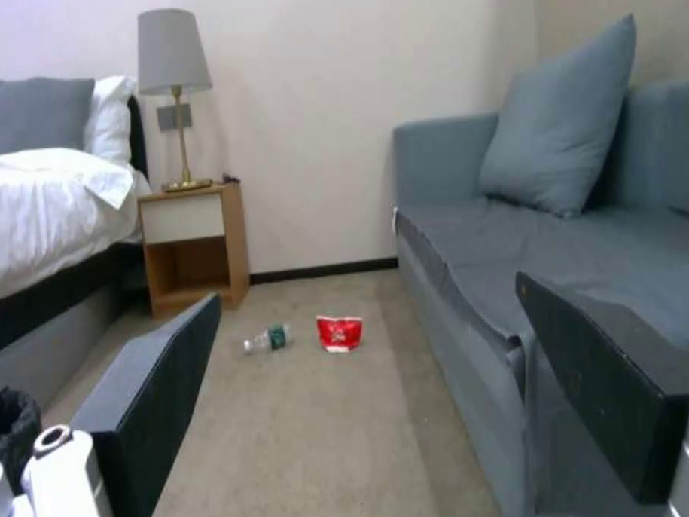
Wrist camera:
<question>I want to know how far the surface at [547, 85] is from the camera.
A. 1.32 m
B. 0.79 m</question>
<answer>A</answer>
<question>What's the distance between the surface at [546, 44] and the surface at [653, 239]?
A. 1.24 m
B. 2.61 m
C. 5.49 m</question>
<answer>A</answer>
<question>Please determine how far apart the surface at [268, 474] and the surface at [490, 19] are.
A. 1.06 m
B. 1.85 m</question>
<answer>B</answer>
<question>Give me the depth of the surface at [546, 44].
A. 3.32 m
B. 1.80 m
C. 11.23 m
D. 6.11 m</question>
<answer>B</answer>
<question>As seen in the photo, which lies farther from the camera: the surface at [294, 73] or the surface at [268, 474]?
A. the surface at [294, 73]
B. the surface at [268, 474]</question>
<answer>A</answer>
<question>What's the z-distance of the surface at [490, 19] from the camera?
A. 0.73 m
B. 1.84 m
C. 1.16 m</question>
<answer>B</answer>
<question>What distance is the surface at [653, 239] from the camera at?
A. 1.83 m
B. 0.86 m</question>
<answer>B</answer>
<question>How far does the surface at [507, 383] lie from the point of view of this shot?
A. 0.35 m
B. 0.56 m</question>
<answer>B</answer>
